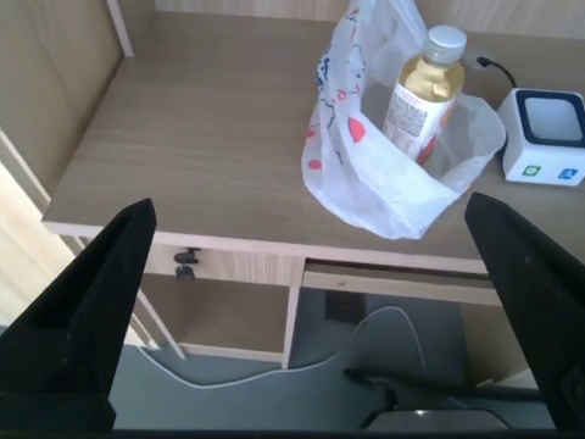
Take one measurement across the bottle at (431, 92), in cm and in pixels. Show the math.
Physical size: about 6.2 cm
Opposite edges: (398, 78), (454, 102)
Apparent size = sqrt((454 - 398)^2 + (102 - 78)^2) = 61 px
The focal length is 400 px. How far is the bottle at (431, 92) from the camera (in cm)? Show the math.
Distance from the camera = focal length * physical size / apparent size = 400 * 6.2 / 61 = 40.7 cm
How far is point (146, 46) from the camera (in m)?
0.64
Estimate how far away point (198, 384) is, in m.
1.00
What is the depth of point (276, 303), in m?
1.00
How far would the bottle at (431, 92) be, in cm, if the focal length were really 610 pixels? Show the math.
Distance from the camera = focal length * physical size / apparent size = 610 * 6.2 / 61 = 62.0 cm
